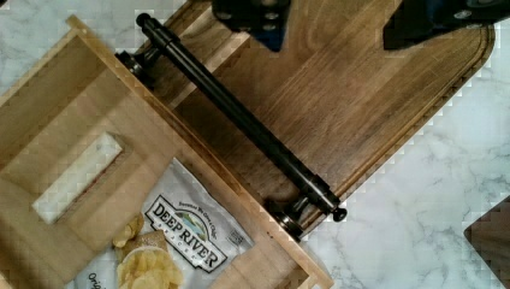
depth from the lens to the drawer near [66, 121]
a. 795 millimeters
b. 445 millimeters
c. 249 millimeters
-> b
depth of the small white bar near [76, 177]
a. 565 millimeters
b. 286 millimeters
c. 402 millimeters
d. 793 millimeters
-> c
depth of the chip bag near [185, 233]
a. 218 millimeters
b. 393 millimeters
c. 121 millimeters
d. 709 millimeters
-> b
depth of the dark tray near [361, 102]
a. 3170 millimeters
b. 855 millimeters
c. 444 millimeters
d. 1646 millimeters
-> c
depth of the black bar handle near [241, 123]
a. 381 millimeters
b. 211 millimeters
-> a
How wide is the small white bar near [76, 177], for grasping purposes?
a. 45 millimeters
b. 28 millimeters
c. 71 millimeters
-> b
